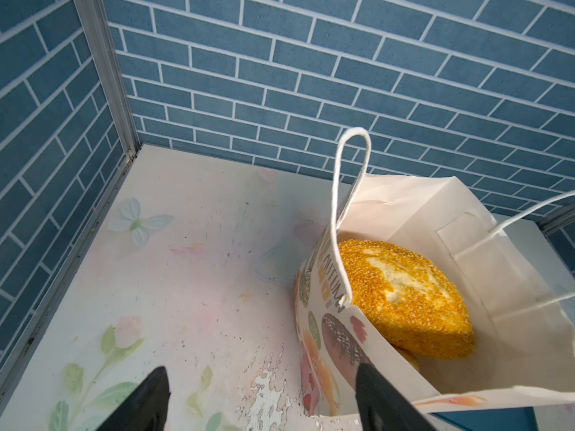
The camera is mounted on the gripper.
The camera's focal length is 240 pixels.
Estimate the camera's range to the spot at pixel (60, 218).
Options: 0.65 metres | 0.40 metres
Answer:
0.40 metres
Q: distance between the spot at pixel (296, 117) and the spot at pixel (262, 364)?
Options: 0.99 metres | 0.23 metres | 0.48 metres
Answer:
0.48 metres
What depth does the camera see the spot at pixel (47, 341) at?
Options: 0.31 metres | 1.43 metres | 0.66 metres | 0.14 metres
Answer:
0.31 metres
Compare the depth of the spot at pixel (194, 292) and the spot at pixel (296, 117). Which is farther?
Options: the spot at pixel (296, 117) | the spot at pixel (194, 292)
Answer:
the spot at pixel (296, 117)
